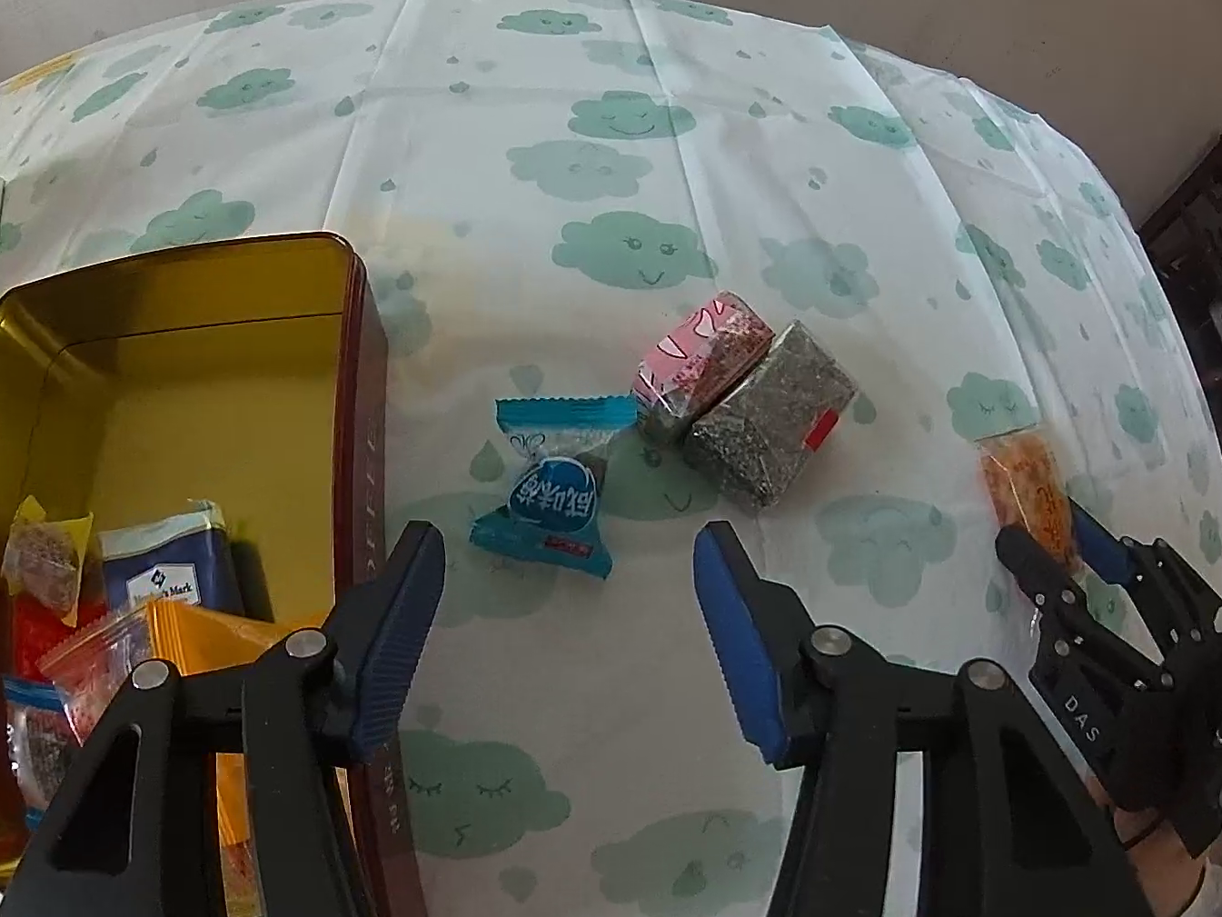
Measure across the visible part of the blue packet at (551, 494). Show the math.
True span ≈ 5.1 cm
Edges: (538, 560), (571, 398)
Span in the image = sqrt((571 - 538)^2 + (560 - 398)^2) = 165 px
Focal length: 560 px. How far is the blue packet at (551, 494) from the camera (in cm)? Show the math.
Distance = focal length * true span / span in the image = 560 * 5.1 / 165 = 17.3 cm
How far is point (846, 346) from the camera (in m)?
0.221
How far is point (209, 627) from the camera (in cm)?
11.0
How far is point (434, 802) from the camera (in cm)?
13.3
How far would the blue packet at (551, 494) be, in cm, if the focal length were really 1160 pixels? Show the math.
Distance = focal length * true span / span in the image = 1160 * 5.1 / 165 = 35.9 cm
